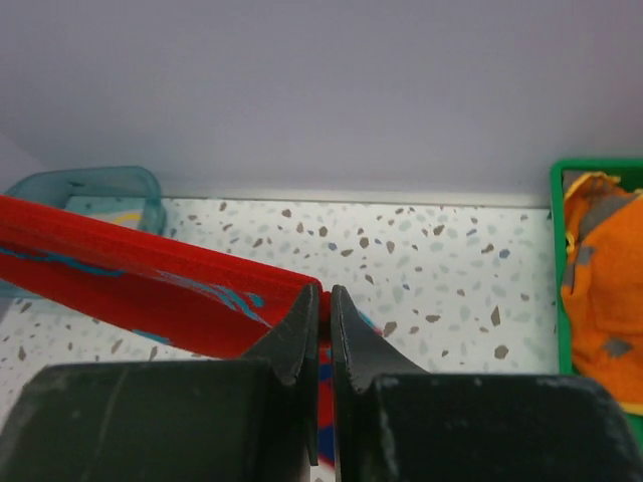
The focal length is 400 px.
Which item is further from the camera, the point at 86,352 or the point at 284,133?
the point at 86,352

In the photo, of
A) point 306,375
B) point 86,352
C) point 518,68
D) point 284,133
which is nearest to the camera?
point 306,375

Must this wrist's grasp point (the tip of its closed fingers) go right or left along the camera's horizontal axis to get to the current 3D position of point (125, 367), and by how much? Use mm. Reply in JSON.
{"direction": "left", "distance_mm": 16}

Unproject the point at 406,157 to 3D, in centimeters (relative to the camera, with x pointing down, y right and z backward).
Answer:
(-13.2, 11.2, -57.8)

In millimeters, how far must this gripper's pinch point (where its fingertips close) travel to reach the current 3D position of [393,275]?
431

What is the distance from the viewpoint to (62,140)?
2.364 ft

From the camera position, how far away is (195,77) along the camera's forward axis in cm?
51.9

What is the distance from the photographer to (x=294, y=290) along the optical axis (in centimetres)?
15.2

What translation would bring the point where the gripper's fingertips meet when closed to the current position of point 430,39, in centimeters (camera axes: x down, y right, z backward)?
(-23.4, 10.6, -25.8)

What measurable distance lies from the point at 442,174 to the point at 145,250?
0.51 metres

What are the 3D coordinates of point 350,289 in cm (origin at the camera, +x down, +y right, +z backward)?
(6.2, 3.0, -57.6)

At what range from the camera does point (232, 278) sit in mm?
158

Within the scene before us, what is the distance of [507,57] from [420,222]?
0.25 meters

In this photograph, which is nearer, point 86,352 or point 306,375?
point 306,375

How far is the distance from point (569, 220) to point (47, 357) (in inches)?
32.34

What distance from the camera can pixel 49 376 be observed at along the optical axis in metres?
0.03

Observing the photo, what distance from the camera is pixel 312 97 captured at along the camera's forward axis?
51.1 cm

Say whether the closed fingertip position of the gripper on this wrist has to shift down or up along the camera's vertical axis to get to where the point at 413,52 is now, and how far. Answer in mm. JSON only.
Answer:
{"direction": "up", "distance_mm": 228}

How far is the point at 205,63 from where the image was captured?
49.4cm

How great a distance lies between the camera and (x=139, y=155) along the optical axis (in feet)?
2.34

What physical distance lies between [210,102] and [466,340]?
47.5 centimetres

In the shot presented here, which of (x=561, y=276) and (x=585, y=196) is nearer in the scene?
(x=561, y=276)

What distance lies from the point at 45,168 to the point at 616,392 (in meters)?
1.05

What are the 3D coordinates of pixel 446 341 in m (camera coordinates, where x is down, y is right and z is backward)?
(0.122, 0.151, -0.509)

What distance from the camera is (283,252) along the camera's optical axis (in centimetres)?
63.4

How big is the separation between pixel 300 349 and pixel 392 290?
1.593ft

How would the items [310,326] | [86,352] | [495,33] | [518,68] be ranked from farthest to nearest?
[86,352] → [518,68] → [495,33] → [310,326]
